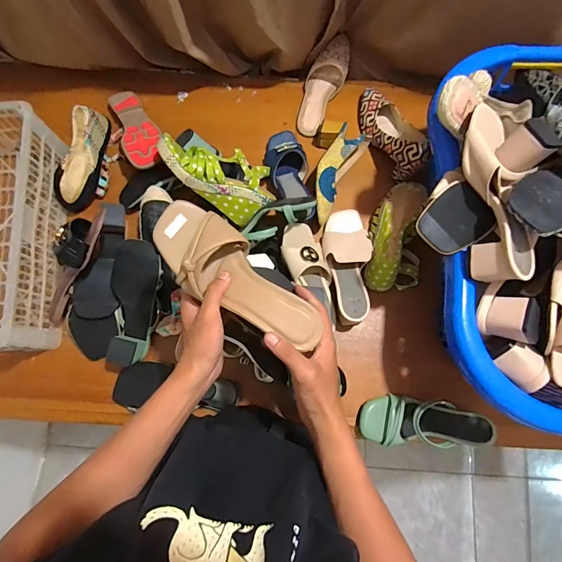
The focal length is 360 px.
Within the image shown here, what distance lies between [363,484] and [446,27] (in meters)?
0.779

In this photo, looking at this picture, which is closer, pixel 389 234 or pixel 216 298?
pixel 216 298

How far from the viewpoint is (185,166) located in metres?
0.641

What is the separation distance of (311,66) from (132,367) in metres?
0.747

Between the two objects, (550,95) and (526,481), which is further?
(526,481)

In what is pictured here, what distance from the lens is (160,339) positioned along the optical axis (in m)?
0.689

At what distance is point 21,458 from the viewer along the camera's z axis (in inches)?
46.74

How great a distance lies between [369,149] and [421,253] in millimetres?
253

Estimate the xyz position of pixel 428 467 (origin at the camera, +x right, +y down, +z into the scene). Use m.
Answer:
(0.529, 0.665, 1.270)

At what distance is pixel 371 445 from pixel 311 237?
0.986 metres

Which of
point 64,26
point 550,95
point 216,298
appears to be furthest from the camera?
point 64,26

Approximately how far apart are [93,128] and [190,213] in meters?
0.463

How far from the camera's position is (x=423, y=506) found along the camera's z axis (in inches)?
51.63

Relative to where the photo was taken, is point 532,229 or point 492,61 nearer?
point 532,229

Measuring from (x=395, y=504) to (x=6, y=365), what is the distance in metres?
1.322

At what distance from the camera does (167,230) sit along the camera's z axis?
418 mm

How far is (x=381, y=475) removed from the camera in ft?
4.258

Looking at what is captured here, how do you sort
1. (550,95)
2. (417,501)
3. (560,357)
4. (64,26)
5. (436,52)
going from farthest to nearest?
(417,501) → (436,52) → (64,26) → (550,95) → (560,357)

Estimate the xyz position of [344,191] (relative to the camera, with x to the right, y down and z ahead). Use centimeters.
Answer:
(13.7, -19.4, 77.2)

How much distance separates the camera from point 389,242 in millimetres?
652

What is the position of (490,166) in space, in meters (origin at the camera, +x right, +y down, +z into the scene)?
(0.265, -0.145, 0.449)

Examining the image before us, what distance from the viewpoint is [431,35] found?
27.29 inches

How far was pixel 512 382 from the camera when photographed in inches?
18.49
